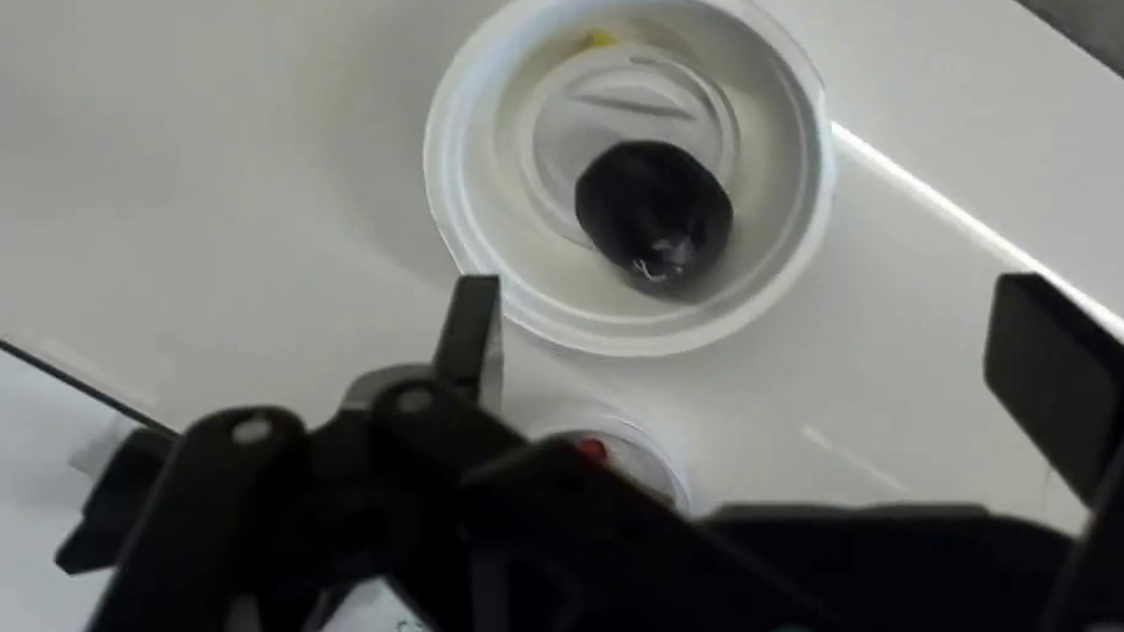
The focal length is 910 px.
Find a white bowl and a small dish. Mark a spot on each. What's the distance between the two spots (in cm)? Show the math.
White bowl: pixel (455, 147), depth ~ 34.6 cm
Small dish: pixel (664, 470), depth ~ 42.4 cm
Offset in the image plane ~ 17.1 cm
Depth offset = 42.4 - 34.6 = 7.8 cm
Straight-line distance = sqrt(offset in the image plane**2 + depth offset**2) = sqrt(17.1**2 + 7.8**2) = 18.8 cm
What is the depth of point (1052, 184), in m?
0.385
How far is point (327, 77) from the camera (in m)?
0.388
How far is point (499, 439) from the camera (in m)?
0.105
